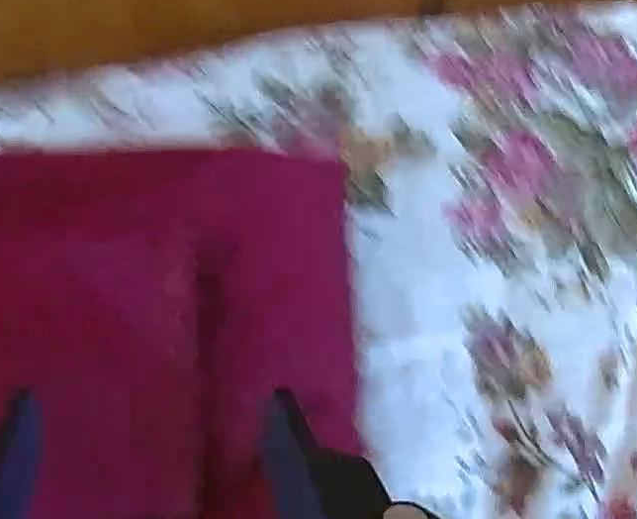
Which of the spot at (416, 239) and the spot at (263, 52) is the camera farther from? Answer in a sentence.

The more distant is the spot at (263, 52).

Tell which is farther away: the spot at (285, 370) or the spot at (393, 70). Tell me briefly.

The spot at (393, 70), by depth.

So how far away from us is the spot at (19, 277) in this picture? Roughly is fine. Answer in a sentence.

I'd estimate 19 centimeters.

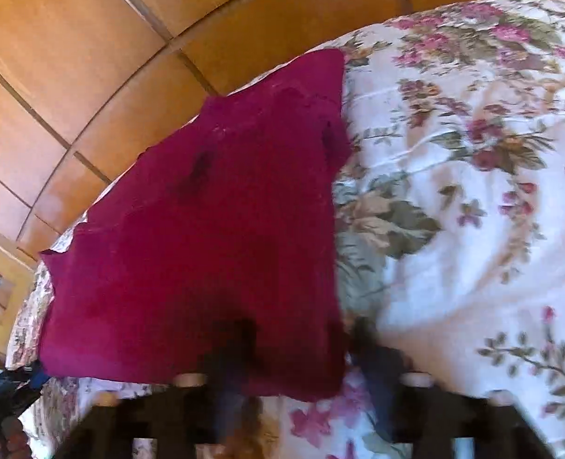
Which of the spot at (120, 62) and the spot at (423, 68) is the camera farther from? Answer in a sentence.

The more distant is the spot at (120, 62).

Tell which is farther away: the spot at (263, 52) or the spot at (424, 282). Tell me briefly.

The spot at (263, 52), by depth.

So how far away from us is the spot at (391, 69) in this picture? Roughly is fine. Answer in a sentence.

I'd estimate 24 centimeters.

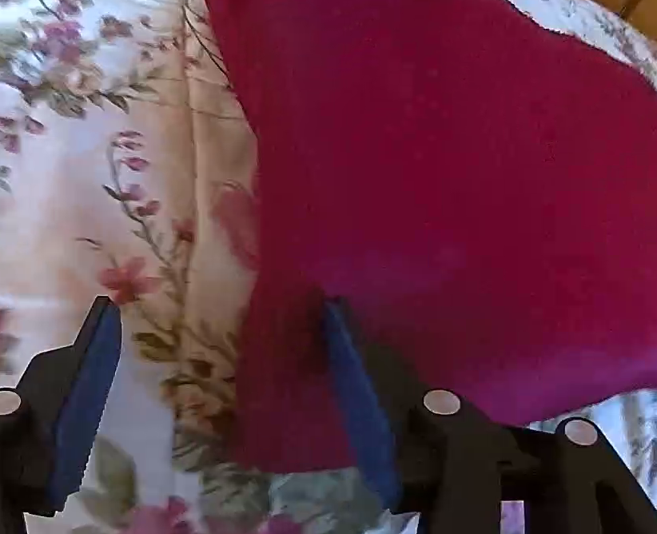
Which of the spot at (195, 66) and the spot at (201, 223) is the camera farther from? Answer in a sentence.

The more distant is the spot at (195, 66).

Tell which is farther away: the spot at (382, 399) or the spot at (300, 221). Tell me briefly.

The spot at (300, 221), by depth.

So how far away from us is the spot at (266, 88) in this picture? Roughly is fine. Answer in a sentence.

I'd estimate 17 centimeters.

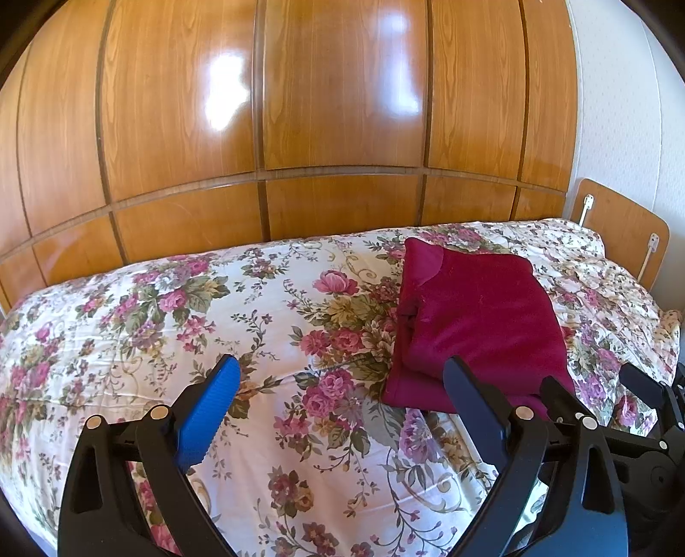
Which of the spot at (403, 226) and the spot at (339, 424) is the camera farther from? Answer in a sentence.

The more distant is the spot at (403, 226).

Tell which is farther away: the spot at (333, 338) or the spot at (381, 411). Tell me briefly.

The spot at (333, 338), by depth.

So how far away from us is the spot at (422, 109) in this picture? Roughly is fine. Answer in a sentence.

I'd estimate 54 centimeters.

